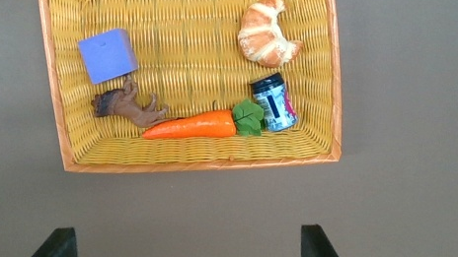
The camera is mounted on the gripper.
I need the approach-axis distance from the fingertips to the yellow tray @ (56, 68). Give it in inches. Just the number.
14.0
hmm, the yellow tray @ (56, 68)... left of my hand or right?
left
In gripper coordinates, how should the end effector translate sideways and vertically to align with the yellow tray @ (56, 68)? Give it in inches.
7.8 left, 2.1 up
